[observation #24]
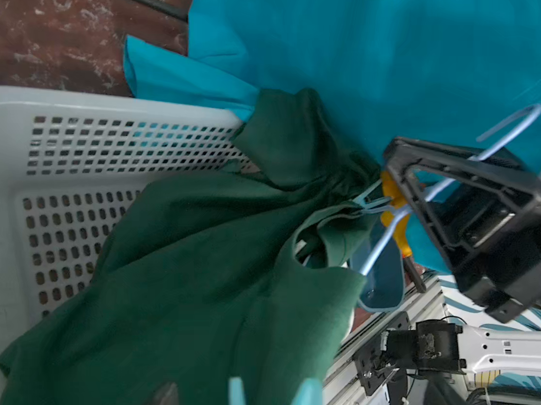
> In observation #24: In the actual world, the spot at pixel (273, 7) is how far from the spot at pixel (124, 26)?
approx. 18.5 cm
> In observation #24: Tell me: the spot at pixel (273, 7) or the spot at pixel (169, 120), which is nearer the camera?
the spot at pixel (169, 120)
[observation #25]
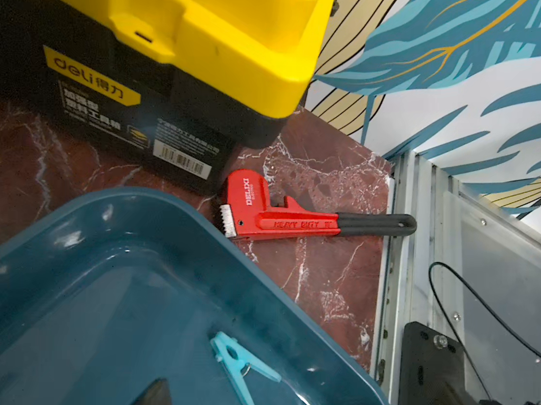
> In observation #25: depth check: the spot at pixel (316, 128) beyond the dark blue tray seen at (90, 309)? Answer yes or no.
yes
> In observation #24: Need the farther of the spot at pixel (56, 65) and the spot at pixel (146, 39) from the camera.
the spot at pixel (146, 39)
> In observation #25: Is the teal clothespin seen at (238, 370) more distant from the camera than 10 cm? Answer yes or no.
yes
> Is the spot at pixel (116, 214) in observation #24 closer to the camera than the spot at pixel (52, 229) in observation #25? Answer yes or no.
no
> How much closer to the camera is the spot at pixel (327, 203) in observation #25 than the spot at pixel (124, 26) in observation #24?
8.3 cm
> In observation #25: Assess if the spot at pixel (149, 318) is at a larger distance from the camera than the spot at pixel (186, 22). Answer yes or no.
yes
